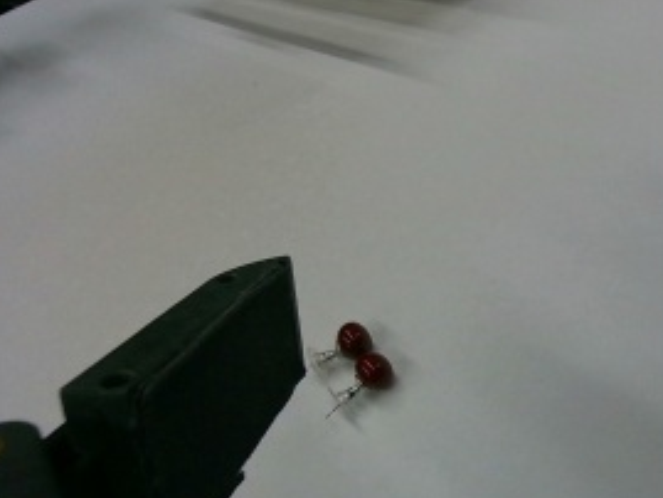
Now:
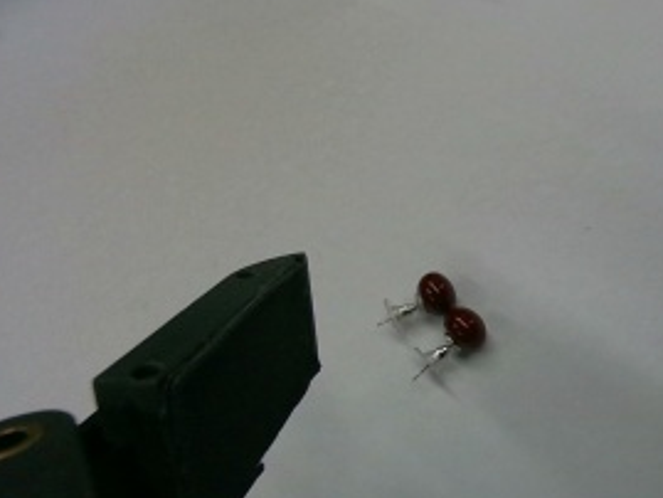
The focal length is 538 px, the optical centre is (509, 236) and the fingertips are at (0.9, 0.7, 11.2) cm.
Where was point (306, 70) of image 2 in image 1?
[274, 148]
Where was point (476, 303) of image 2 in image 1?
[391, 348]
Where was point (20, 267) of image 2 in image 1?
[10, 327]
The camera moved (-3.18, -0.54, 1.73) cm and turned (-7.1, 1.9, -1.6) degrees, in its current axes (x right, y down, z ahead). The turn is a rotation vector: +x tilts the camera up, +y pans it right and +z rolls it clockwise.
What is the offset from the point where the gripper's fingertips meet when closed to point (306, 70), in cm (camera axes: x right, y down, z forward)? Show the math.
Match in image 1: (274, 148)
Lens distortion: small
Without the rotation = (274, 148) rotated by (7.1, -1.9, 1.6) degrees = (249, 69)
Shift in x = 249 − 306 = -57 px
Pixels from centre = 249 − 509 = -260 px
Depth = (focal length × move right − pixels from centre × move ahead) ÷ shift = (538 × (-3.18) − (-260) × 1.73) ÷ (-57) = (-1710.84 − (-449.8)) ÷ (-57) = -1261.04 ÷ (-57) = 22.1 cm
Right of the camera = (x − centre x) × depth ÷ focal length = (306 − 509) × 22.1 ÷ 538 = -8.3 cm
Down from the camera = (y − centre y) × depth ÷ focal length = (70 − 236) × 22.1 ÷ 538 = -6.8 cm
From the fingertips = (right, down, depth) − fingertips = (-8.3, -6.8, 22.1) − (0.9, 0.7, 11.2) = (-9.2, -7.5, 10.9) cm
Between the fingers? no
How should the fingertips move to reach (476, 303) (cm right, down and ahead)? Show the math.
Match in image 1: (391, 348)
Lens distortion: small
Without the rotation = (391, 348) rotated by (7.1, -1.9, 1.6) degrees = (372, 277)
Shift in x = 372 − 476 = -104 px
Pixels from centre = 372 − 509 = -137 px
Depth = (focal length × move right − pixels from centre × move ahead) ÷ shift = (538 × (-3.18) − (-137) × 1.73) ÷ (-104) = (-1710.84 − (-237.01)) ÷ (-104) = -1473.83 ÷ (-104) = 14.2 cm
Right of the camera = (x − centre x) × depth ÷ focal length = (476 − 509) × 14.2 ÷ 538 = -0.9 cm
Down from the camera = (y − centre y) × depth ÷ focal length = (303 − 236) × 14.2 ÷ 538 = 1.8 cm
From the fingertips = (right, down, depth) − fingertips = (-0.9, 1.8, 14.2) − (0.9, 0.7, 11.2) = (-1.8, 1.1, 3.0) cm
Between the fingers? no
